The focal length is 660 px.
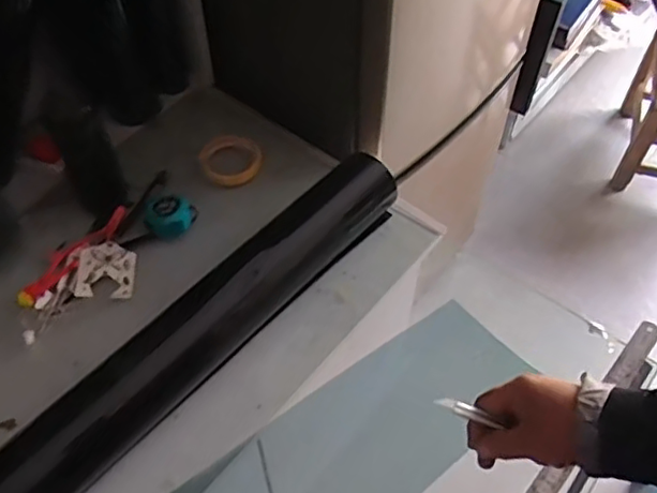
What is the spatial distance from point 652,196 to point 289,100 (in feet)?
3.76

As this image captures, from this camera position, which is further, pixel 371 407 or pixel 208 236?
pixel 208 236

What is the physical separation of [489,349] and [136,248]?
20.42 inches

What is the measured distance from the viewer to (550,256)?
1.85 metres

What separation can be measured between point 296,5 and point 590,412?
0.83m

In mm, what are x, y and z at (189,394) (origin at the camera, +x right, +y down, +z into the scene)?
(-178, 189, 846)

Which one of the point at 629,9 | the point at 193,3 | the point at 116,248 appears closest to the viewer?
the point at 116,248

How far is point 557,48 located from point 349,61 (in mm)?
889

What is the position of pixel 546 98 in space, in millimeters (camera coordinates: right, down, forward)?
(635, -433, 1923)

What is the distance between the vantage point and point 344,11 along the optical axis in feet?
3.37

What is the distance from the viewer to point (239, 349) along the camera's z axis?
0.88 metres

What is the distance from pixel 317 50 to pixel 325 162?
0.22 m

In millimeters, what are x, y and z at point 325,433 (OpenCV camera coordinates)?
(-4, 235, 831)

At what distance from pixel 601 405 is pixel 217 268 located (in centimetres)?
62.6

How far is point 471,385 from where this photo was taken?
2.736 feet

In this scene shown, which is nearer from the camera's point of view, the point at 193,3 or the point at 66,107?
the point at 66,107

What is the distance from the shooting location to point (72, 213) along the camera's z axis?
100.0cm

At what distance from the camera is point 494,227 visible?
6.205ft

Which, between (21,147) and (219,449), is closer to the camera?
(219,449)

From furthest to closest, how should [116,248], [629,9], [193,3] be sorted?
1. [629,9]
2. [193,3]
3. [116,248]

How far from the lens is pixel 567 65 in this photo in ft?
6.20

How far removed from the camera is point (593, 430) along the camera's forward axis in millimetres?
515

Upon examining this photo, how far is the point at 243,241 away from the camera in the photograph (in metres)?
1.02
